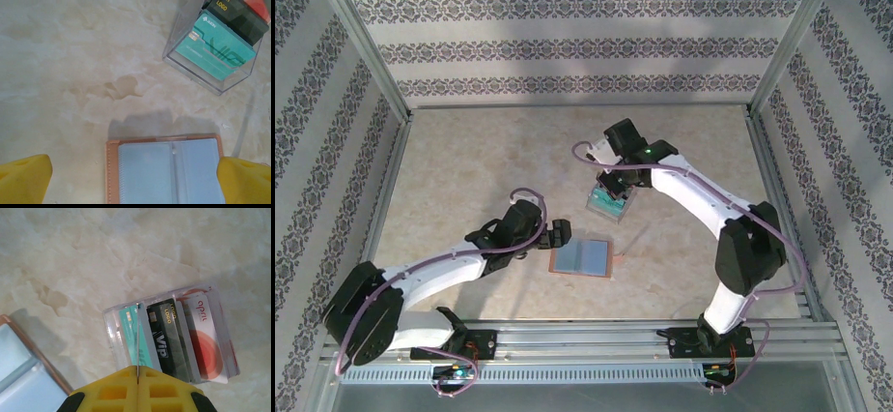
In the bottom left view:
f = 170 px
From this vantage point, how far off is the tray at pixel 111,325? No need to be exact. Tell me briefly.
Roughly 23 cm.
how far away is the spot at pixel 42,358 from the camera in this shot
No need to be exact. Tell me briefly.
Roughly 22 cm from the viewpoint.
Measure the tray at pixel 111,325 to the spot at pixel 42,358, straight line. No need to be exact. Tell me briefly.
Approximately 10 cm.
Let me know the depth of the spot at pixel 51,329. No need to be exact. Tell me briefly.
About 22 cm.
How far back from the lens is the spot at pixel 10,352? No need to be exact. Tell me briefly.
The spot at pixel 10,352 sits about 21 cm away.
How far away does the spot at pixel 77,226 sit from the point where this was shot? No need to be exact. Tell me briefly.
23 cm.
